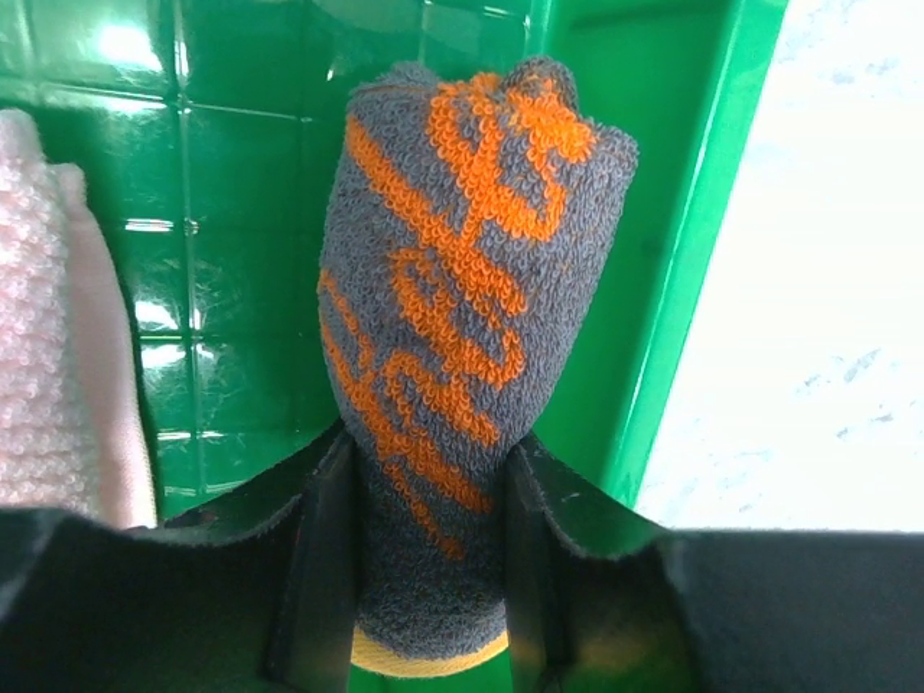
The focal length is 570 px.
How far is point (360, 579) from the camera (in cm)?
11.9
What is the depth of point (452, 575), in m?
0.113
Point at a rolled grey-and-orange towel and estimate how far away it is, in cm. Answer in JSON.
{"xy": [462, 289], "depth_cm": 9.3}
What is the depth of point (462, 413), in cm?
10.1
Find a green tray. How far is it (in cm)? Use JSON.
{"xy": [679, 260], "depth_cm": 11.1}
